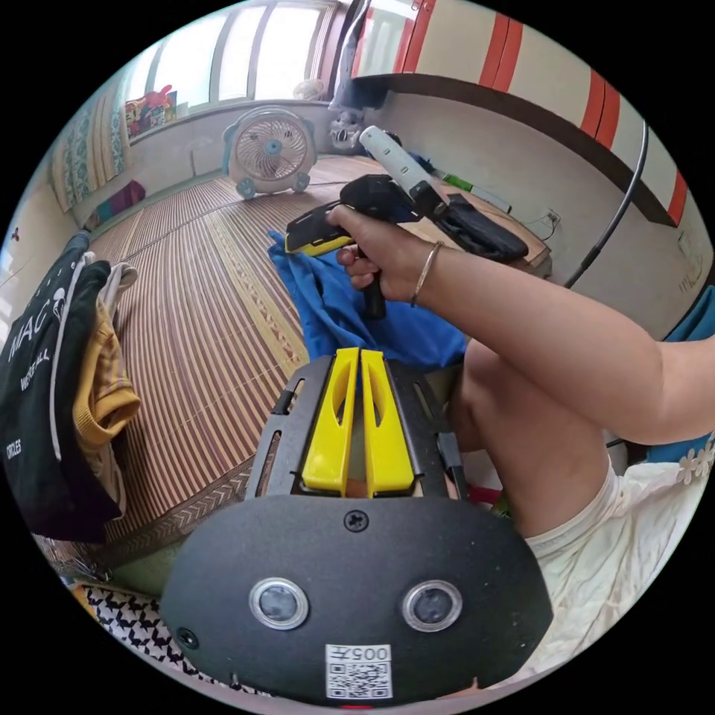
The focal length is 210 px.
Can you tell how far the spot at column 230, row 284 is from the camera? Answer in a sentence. As far as I can tell, the spot at column 230, row 284 is 32.0cm from the camera.
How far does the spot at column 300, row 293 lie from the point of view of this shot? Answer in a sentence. From the viewpoint of this photo, the spot at column 300, row 293 is 31.8cm away.
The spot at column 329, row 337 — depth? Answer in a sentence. Along the camera's viewing axis, the spot at column 329, row 337 is 27.9cm out.
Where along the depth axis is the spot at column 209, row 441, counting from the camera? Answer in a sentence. The depth of the spot at column 209, row 441 is 20.3cm.
